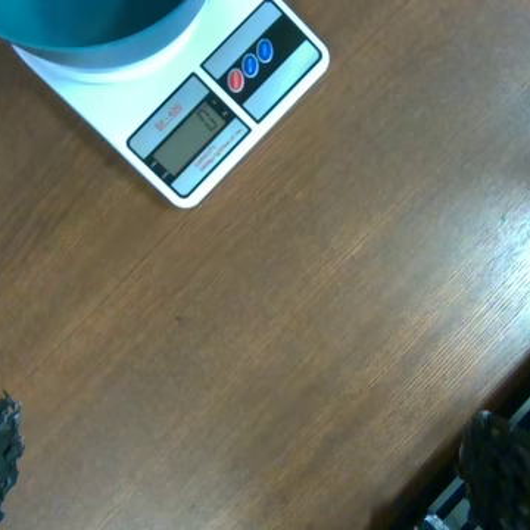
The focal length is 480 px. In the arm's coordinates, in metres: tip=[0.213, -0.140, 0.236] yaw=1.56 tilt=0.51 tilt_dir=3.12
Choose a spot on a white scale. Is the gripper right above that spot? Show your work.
White scale: at (181, 109)
Where the gripper would land: (247, 330)
Offset right in the picture ≈ -0.046 m
Offset up in the picture ≈ 0.151 m
Picture right, in the arm's axes = (cos(yaw), sin(yaw)) = (cos(1.56), sin(1.56)) = (0.011, 1.000)
Picture up, in the arm's axes = (-sin(yaw), cos(yaw)) = (-1.000, 0.011)
Move = offset right × picture right + offset up × picture up = -0.046 × (0.011, 1.000) + 0.151 × (-1.000, 0.011) = (-0.152, -0.044) m
Target = tip + move = (0.213, -0.140) + (-0.152, -0.044) = (0.061, -0.184) m
Length of the move = √((-0.152)² + (-0.044)²) = 0.158 m
Lined up (within 0.02 m)? 0.158 ≥ 0.02, so no
